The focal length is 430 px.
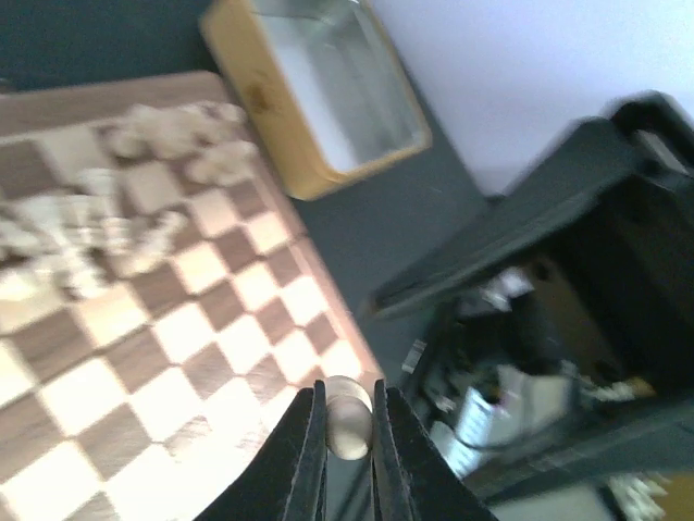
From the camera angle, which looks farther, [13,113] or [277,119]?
[277,119]

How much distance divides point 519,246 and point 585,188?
0.87 inches

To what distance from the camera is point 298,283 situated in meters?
0.33

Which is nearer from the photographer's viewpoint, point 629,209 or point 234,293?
point 629,209

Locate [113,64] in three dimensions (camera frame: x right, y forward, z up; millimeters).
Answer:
(-165, 300, 139)

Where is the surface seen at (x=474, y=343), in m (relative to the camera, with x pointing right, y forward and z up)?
(0.139, 0.462, -0.090)

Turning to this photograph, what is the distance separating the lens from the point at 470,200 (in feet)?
2.07

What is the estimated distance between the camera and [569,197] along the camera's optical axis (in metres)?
0.11

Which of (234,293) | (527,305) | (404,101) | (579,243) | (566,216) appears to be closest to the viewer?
(566,216)

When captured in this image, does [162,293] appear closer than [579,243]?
No

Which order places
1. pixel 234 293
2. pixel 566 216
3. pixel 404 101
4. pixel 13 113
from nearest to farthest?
pixel 566 216, pixel 13 113, pixel 234 293, pixel 404 101

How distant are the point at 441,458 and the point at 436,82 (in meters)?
0.67

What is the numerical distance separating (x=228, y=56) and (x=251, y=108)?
4.6 cm

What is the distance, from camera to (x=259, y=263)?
31.0 cm

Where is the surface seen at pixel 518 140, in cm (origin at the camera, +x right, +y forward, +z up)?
(25.9, 64.2, 18.1)

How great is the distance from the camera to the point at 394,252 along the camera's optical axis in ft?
1.53

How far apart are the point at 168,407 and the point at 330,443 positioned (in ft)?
0.63

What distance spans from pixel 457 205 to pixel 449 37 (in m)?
0.24

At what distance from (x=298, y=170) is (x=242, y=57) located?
0.10 m

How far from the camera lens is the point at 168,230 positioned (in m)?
0.26

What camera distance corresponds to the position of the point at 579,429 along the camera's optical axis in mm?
118

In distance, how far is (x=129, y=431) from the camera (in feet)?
0.74

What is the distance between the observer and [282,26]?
0.44 metres
